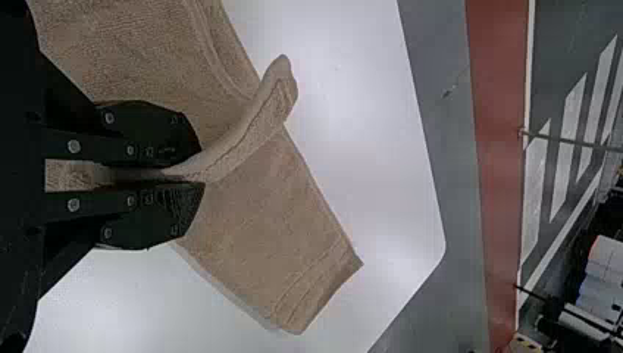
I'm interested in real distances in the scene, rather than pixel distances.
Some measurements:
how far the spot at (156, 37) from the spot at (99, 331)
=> 28.5 centimetres
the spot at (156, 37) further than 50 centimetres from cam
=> no
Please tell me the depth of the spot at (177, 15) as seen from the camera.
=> 26.5 centimetres
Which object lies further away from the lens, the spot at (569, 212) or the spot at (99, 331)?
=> the spot at (569, 212)
